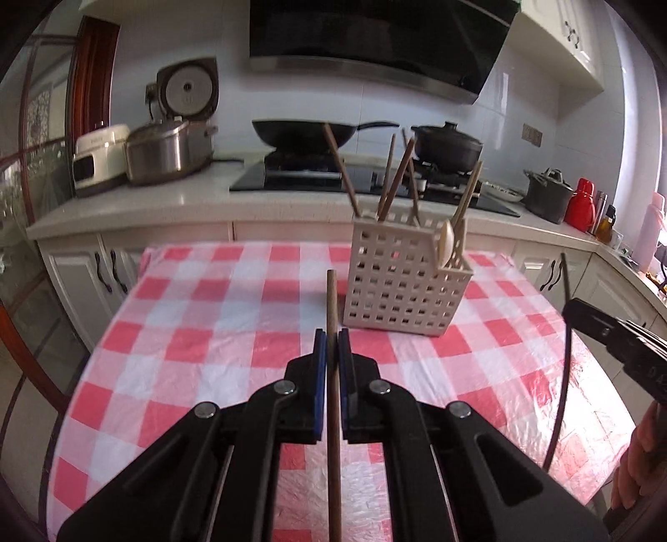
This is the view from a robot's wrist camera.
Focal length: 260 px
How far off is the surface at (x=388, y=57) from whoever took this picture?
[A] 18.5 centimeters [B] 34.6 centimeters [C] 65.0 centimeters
C
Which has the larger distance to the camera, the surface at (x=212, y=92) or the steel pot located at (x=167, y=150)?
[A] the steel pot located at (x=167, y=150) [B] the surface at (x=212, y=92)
B
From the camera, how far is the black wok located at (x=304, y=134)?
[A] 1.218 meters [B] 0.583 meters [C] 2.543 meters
B
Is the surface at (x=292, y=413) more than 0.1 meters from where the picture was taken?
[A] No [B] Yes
A
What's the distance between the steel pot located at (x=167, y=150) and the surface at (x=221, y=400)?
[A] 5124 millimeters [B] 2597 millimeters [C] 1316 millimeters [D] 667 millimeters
D
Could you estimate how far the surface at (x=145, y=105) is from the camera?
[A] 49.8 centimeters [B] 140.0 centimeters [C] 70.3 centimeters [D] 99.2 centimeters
C
